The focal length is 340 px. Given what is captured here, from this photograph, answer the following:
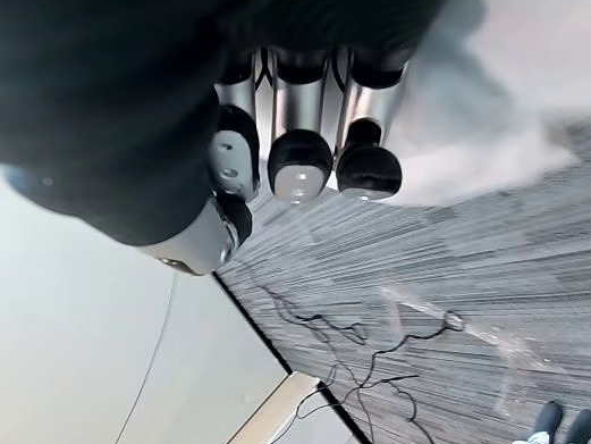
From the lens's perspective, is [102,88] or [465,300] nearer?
[102,88]

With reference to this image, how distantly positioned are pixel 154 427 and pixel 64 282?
847mm

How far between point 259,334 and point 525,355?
4.920 feet

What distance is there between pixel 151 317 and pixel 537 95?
190.2cm

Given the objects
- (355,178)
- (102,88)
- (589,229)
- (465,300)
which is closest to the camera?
(102,88)

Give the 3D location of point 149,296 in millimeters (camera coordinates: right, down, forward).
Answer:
(-794, 406, 1779)

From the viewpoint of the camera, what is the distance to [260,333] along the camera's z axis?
2101 millimetres

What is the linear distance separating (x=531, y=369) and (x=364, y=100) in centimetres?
101.6

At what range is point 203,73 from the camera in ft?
0.204

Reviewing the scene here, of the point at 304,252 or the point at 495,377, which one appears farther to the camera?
the point at 304,252

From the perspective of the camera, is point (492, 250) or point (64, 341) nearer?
point (492, 250)

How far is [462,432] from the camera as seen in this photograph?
1232mm

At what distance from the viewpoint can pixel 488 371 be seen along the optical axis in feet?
3.221

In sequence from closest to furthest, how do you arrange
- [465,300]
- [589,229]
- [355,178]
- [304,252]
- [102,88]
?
[102,88], [355,178], [589,229], [465,300], [304,252]

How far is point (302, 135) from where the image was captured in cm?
11.5

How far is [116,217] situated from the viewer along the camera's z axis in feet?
0.226

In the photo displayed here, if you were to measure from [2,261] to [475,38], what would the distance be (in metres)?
1.982

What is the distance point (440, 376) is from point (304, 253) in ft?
2.007

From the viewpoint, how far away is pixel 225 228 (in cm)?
9.5

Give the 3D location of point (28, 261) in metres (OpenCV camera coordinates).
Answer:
(-1.281, 0.190, 1.529)

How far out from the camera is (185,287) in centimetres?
193.8

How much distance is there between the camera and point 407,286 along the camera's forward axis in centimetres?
102.8

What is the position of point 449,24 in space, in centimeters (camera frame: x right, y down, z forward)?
(5.4, -7.0, 13.0)
